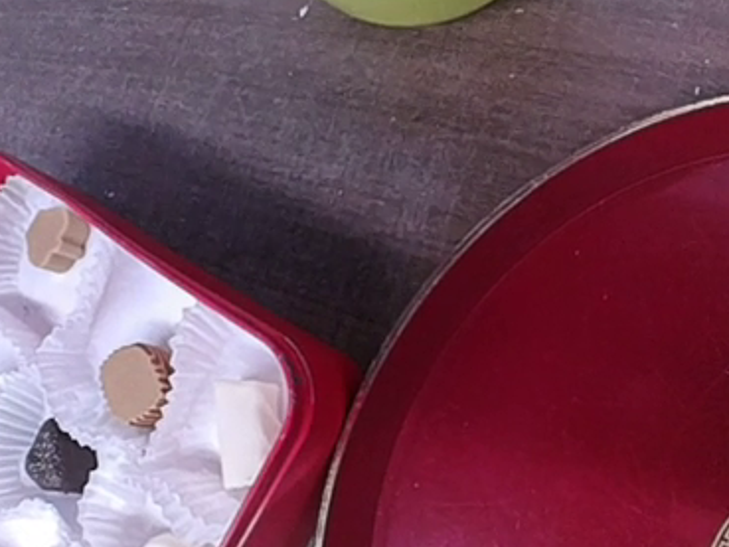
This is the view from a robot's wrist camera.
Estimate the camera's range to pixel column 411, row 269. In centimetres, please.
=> Roughly 22.5 centimeters from the viewpoint.
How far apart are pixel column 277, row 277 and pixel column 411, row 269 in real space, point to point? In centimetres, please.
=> They're about 5.0 centimeters apart.
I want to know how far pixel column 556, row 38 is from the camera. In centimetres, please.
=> I'd estimate 22.8 centimeters.
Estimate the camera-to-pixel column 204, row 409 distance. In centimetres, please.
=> Maybe 21.5 centimeters.
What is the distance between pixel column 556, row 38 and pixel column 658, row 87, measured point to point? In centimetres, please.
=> Around 4.2 centimeters, point to point.
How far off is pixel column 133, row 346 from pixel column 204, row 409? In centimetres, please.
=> About 4.0 centimeters.
